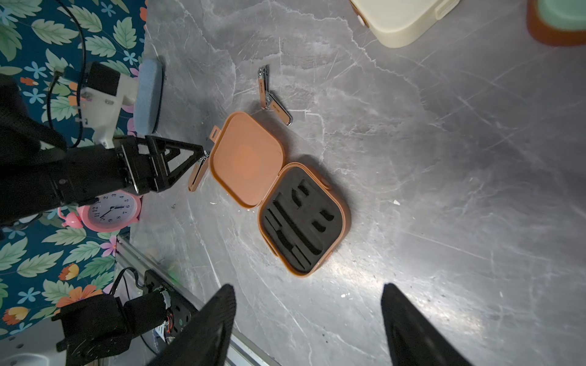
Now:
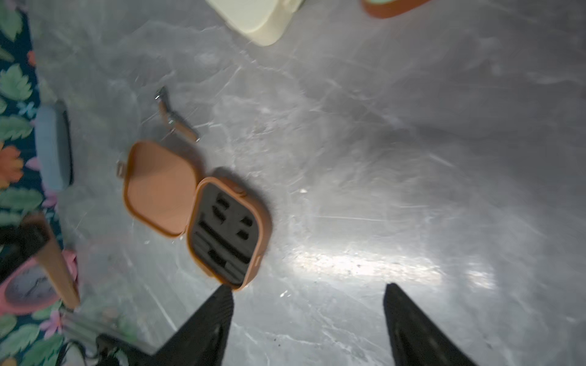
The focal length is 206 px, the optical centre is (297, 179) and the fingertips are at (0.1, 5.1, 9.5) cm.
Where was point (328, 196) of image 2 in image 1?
[425, 216]
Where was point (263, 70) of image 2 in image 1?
[381, 71]
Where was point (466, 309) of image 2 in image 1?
out of view
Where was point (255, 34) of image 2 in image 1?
[390, 35]
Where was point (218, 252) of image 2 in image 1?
[286, 234]
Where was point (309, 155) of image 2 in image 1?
[414, 169]
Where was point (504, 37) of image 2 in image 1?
out of view
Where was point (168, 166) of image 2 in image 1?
[259, 141]
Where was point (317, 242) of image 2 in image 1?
[399, 257]
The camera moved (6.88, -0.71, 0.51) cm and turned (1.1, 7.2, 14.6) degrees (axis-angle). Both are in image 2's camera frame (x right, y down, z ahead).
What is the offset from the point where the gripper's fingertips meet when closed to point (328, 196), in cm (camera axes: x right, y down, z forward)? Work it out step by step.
Match in image 1: (425, 216)
Lens distortion: small
Corrected for the turn = (425, 216) rotated by (-1.1, -7.2, -14.6) degrees = (397, 189)
Disparity in x = 397 - 328 = 69 px
Pixels from centre = 397 - 297 = 100 px
Depth = (focal length * move right - pixels from centre * move ahead) / disparity = (206 * 6.88 - 100 * 0.51) / 69 = (1417.28 - 51) / 69 = 1366.28 / 69 = 19.8 cm
Right of the camera = (x - centre x) * depth / focal length = (328 - 297) * 19.8 / 206 = 3.0 cm
Down from the camera = (y - centre y) * depth / focal length = (196 - 179) * 19.8 / 206 = 1.6 cm
From the fingertips = (right, down, depth) - fingertips = (3.0, 1.6, 19.8) - (0.1, 5.1, 9.5) = (2.9, -3.5, 10.3) cm
Is that point where the fingertips would close? no
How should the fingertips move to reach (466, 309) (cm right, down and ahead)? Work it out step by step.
Match in image 1: out of view, so can't triangulate
Estimated depth ~ 15.9 cm
Right of the camera ~ 13.0 cm
Down from the camera ~ 9.4 cm
From the fingertips = (right, down, depth) - fingertips = (13.0, 9.4, 15.9) - (0.1, 5.1, 9.5) = (12.9, 4.3, 6.4) cm
Is that point where the fingertips would close? no
